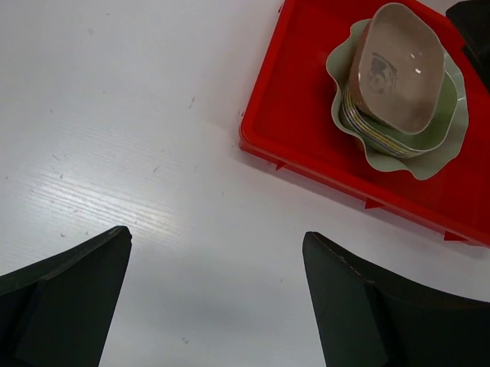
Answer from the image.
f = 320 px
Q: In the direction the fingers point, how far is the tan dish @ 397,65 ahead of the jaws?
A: 359 millimeters.
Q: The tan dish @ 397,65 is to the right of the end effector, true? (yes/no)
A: Yes.
